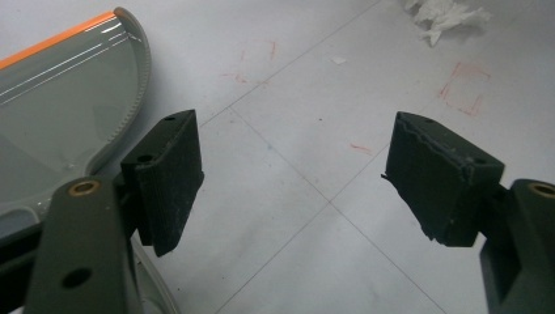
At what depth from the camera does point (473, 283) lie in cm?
14.5

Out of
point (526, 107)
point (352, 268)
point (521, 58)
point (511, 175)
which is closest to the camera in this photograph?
point (352, 268)

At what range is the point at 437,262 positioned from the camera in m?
0.150

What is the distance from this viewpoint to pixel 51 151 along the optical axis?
0.179m

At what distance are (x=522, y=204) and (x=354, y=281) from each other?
9.8 cm

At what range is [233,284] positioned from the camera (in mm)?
145

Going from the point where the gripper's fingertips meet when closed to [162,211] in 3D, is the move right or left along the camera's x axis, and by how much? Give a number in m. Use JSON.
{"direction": "left", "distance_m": 0.037}

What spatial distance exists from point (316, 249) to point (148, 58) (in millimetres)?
149

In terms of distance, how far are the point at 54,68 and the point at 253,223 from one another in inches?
7.44

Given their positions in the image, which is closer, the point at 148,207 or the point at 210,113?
the point at 148,207

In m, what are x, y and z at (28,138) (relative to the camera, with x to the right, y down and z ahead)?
(-0.162, -0.012, 0.183)

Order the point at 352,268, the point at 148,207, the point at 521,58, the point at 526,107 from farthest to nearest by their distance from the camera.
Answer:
the point at 521,58 → the point at 526,107 → the point at 352,268 → the point at 148,207

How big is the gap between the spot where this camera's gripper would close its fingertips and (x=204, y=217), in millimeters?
80

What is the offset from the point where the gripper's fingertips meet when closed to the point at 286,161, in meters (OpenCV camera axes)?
(0.000, 0.007, 0.069)

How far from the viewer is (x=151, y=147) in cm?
8.3

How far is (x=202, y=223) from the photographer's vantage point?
15.9cm

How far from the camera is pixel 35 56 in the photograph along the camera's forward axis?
8.29 inches

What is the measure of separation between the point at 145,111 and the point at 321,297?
0.160 metres

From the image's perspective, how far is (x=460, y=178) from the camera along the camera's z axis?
0.074m

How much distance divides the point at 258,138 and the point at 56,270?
139 mm

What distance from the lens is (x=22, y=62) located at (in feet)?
0.683

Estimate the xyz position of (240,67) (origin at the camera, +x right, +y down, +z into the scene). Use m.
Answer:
(-0.028, -0.067, 0.211)

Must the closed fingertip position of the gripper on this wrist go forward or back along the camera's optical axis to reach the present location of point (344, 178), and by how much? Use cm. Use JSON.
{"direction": "forward", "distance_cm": 6.4}

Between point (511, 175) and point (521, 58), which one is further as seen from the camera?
point (521, 58)

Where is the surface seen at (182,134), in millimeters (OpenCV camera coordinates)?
(-31, -7, 92)

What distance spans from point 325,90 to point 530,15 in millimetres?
191

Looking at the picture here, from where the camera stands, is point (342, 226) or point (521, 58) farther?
point (521, 58)
